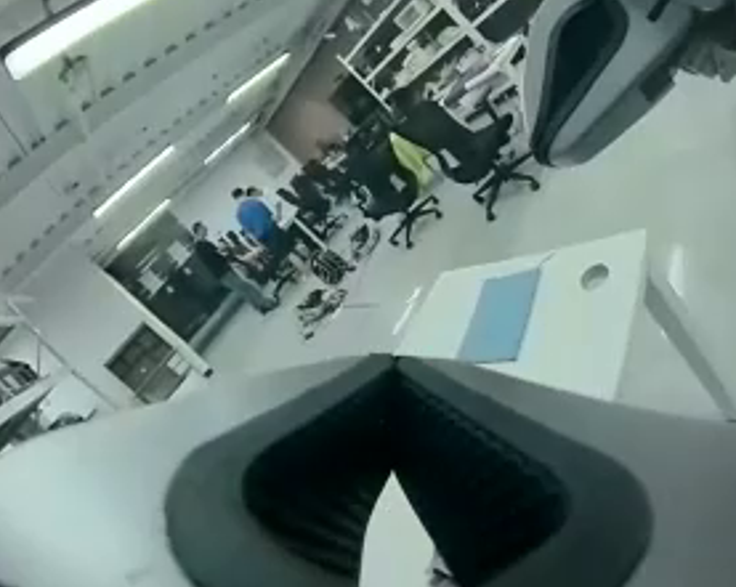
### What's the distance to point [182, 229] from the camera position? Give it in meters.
It's roughly 5.257 m from the lens.

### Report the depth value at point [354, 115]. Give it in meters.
About 4.675 m.

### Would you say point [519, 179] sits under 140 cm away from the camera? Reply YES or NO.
NO

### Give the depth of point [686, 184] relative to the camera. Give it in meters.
Looks like 1.522 m.

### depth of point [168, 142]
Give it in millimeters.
The camera is 4479 mm from point [168, 142].

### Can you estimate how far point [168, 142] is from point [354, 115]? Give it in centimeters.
It's about 238.3 cm.

